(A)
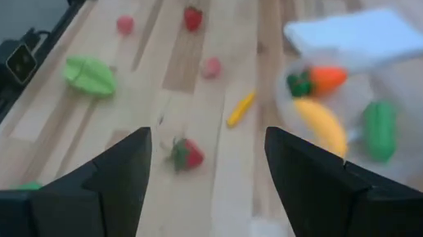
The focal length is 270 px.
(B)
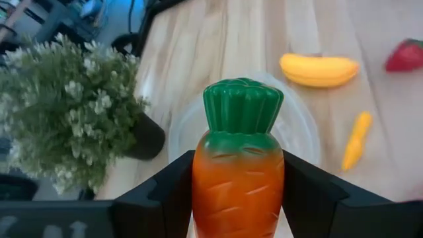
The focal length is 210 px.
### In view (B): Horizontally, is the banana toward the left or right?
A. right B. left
A

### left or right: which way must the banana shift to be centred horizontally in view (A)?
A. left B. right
A

